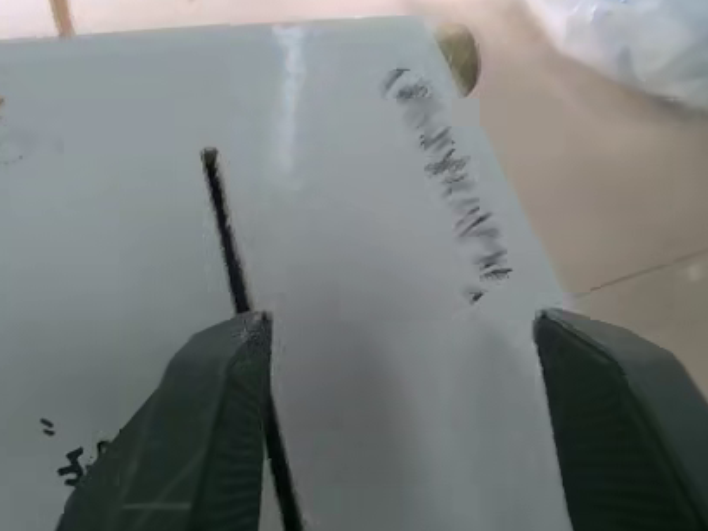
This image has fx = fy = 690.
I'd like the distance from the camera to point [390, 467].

It's 109 millimeters away.

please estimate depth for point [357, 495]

Close to 106 millimeters.

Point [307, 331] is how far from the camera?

About 122 millimeters.

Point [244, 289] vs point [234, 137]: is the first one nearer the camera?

yep

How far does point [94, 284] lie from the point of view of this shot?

Close to 120 millimeters.

